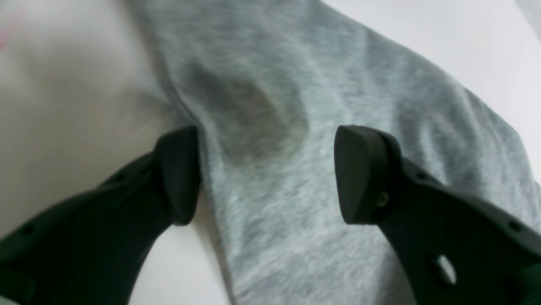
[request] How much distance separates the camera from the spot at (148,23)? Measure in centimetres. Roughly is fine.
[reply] 12 centimetres.
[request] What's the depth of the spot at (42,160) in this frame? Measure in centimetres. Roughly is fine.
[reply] 10 centimetres.
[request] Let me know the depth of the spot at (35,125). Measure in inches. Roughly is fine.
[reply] 4 inches.
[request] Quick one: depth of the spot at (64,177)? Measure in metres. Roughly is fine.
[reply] 0.10 metres.
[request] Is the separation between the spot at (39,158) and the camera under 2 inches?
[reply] No.
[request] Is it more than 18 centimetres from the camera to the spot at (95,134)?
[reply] No.
